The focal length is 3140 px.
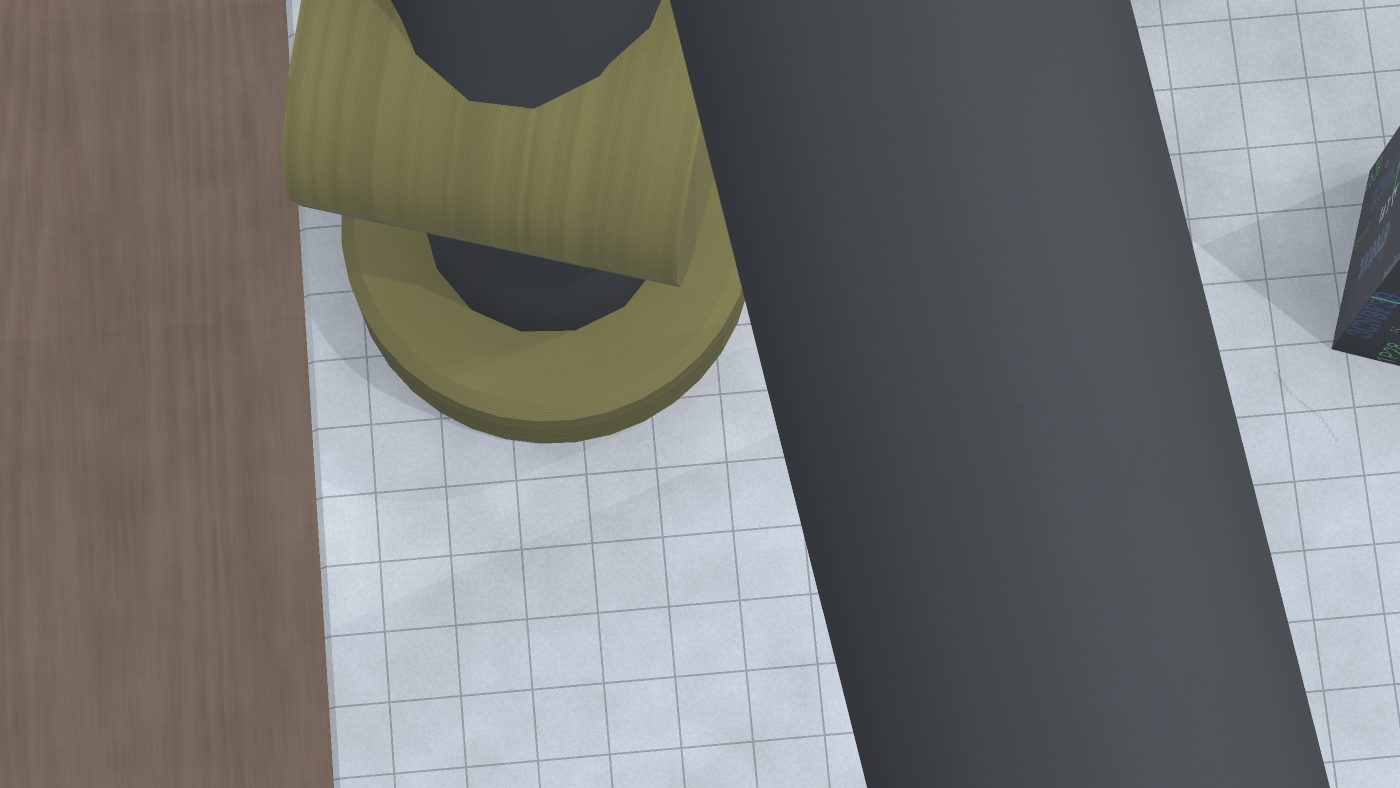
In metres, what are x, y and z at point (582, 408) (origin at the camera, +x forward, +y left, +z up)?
(0.860, 0.032, -0.004)

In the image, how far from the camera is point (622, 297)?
85.6cm

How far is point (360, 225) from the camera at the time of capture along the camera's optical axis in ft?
2.86

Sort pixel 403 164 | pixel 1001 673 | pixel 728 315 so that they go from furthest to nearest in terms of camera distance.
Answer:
pixel 728 315, pixel 403 164, pixel 1001 673

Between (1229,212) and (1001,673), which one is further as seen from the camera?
(1229,212)

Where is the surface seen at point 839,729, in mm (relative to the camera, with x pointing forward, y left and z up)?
(872, -39, -93)

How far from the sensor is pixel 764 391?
89.6 centimetres

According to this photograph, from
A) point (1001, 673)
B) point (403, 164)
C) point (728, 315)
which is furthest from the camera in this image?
point (728, 315)

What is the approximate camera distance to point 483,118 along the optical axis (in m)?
0.72

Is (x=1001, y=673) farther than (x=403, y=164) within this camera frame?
No

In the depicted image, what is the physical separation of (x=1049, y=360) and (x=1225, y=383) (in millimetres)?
35

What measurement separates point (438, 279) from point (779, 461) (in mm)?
110

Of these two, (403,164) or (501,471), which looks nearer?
(403,164)

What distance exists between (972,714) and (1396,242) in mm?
415

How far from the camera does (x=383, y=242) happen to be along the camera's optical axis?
87.0 cm

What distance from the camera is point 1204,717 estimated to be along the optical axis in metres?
0.44

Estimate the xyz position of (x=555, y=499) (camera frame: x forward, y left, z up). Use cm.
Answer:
(88.8, 4.1, -3.0)

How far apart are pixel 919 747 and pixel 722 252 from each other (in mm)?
429

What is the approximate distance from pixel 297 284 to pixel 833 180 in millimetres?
1406

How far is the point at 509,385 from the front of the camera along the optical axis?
0.86 meters

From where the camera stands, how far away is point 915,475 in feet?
1.46

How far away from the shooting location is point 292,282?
5.999ft

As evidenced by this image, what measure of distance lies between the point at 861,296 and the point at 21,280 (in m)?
1.45
